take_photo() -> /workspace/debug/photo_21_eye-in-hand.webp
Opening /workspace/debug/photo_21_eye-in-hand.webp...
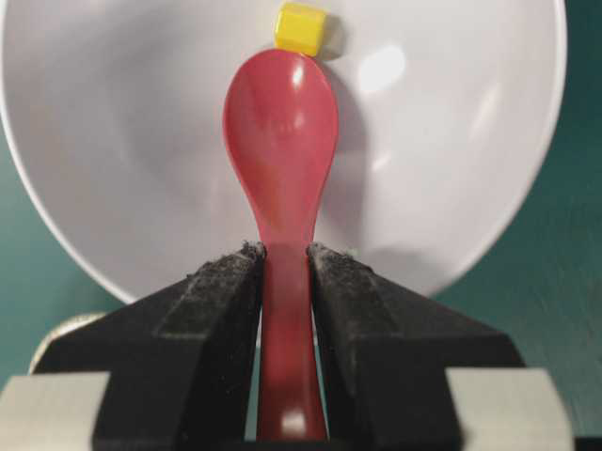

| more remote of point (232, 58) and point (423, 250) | Point (232, 58) |
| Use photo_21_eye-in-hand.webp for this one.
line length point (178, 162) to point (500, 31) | 11cm |
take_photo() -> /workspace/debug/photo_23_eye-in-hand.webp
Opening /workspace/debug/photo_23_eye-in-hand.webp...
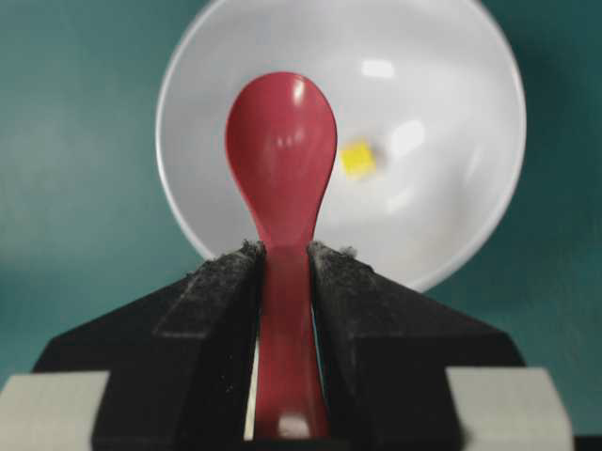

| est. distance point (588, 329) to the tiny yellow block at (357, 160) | 14cm |
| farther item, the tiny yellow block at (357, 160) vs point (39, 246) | Point (39, 246) |
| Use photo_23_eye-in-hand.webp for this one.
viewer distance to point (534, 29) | 30cm |
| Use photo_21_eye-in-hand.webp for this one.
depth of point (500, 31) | 17cm |
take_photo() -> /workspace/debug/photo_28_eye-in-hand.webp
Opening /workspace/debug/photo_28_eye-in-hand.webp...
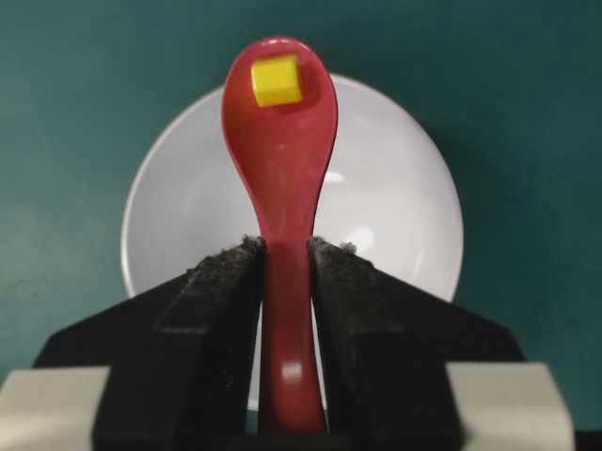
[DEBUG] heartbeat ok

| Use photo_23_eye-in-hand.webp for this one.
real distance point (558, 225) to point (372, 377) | 25cm |
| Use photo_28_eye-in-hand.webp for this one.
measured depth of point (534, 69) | 33cm |
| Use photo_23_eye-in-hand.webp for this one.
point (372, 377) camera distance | 8cm |
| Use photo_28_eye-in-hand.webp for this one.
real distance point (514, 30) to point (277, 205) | 23cm |
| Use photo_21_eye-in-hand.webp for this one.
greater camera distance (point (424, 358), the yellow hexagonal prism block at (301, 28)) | The yellow hexagonal prism block at (301, 28) |
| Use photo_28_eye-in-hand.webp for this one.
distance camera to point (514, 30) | 33cm |
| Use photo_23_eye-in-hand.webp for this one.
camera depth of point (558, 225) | 29cm |
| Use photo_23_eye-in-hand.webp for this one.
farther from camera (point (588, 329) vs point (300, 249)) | Point (588, 329) |
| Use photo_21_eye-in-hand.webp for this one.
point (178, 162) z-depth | 20cm |
